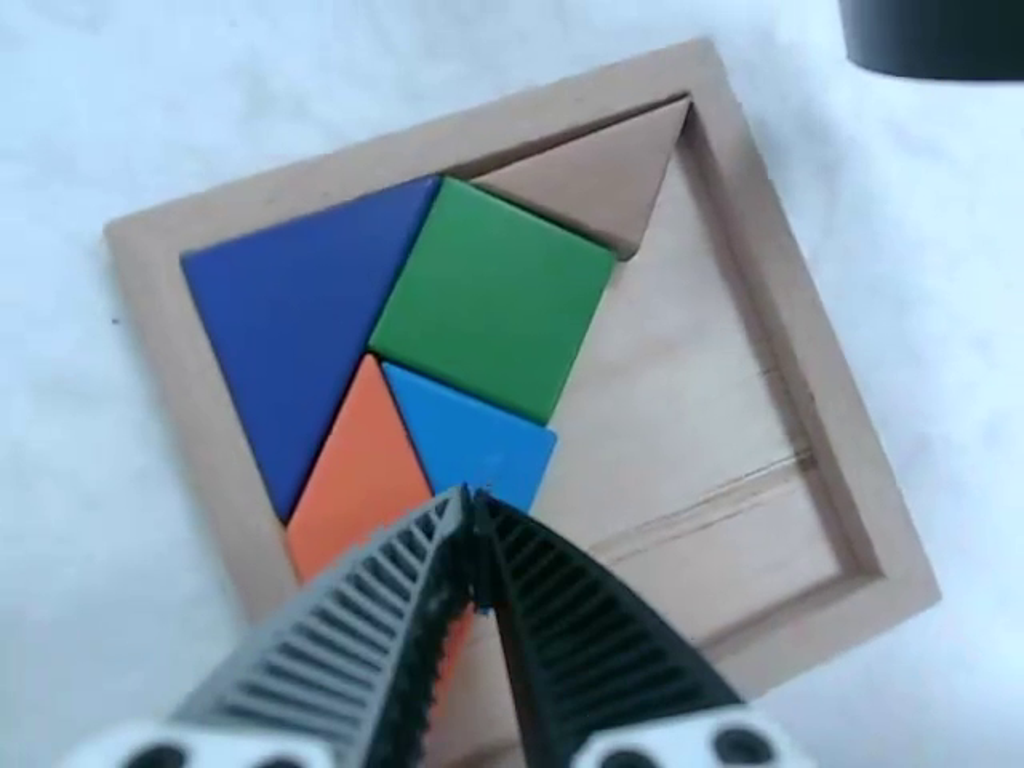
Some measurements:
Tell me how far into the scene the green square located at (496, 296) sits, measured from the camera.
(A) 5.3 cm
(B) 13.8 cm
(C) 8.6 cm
(B)

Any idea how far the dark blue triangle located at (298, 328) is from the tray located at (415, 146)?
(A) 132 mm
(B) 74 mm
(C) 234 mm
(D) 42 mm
(D)

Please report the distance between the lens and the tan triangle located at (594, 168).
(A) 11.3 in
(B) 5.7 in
(B)

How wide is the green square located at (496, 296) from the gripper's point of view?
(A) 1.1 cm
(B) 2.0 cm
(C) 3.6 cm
(C)

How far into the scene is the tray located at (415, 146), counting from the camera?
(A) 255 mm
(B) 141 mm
(B)

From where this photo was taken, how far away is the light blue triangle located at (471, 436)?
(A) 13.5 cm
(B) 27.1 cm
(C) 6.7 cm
(A)

